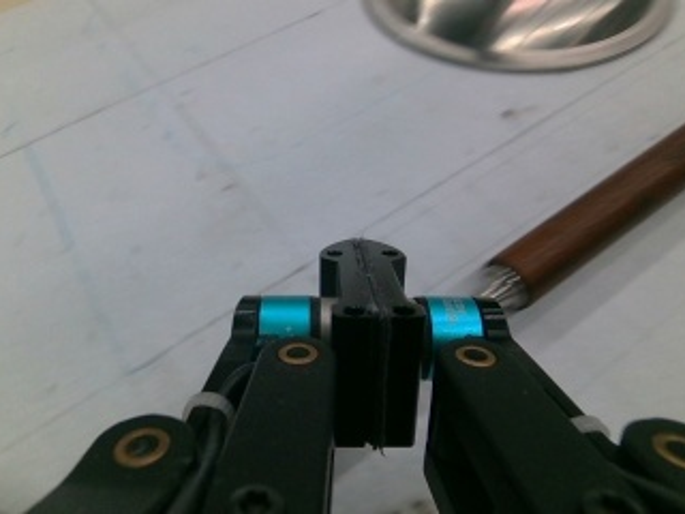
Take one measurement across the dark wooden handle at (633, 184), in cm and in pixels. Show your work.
Actual span ≈ 1.7 cm
Opposite edges: (621, 167), (652, 211)
Apparent span = sqrt((652 - 621)^2 + (211 - 167)^2) = 54 px
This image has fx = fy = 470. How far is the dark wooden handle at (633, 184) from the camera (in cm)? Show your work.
Distance from the camera = focal length * actual span / apparent span = 470 * 1.7 / 54 = 14.8 cm
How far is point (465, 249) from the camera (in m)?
0.152
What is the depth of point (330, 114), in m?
0.195
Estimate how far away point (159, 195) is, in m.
0.177
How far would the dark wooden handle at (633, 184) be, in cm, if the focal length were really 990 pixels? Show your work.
Distance from the camera = focal length * actual span / apparent span = 990 * 1.7 / 54 = 31.2 cm
